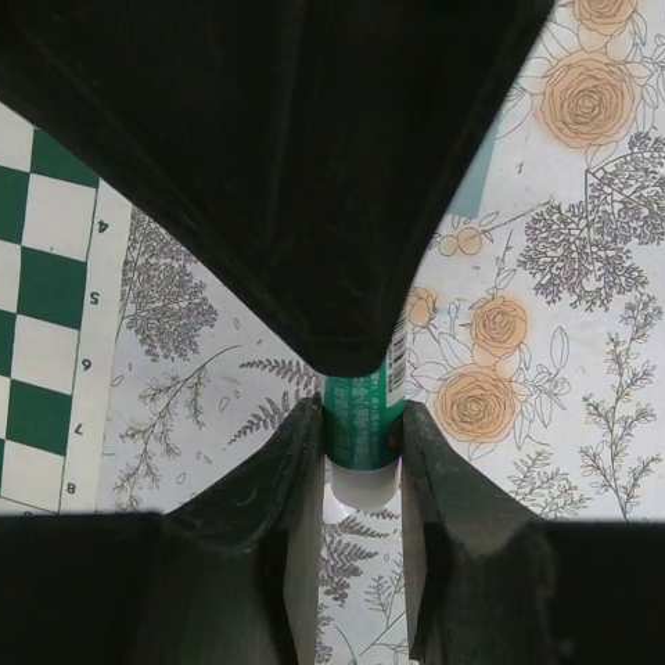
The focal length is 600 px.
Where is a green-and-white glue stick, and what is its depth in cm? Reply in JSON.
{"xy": [363, 401], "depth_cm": 12.6}
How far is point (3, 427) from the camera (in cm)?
33.0
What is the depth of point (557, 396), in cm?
28.7
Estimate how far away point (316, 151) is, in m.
0.084
